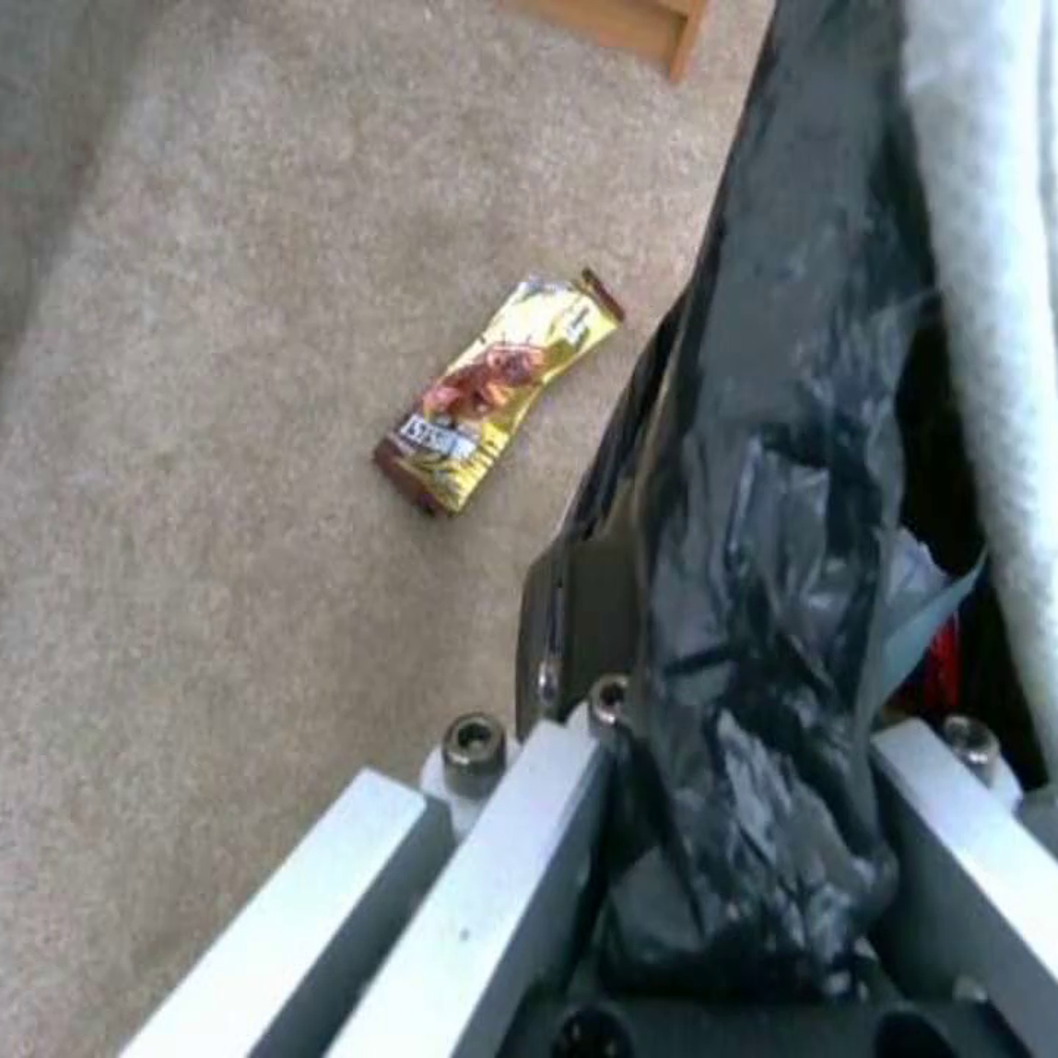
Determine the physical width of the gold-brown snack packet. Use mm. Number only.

63

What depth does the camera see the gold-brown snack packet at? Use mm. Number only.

529

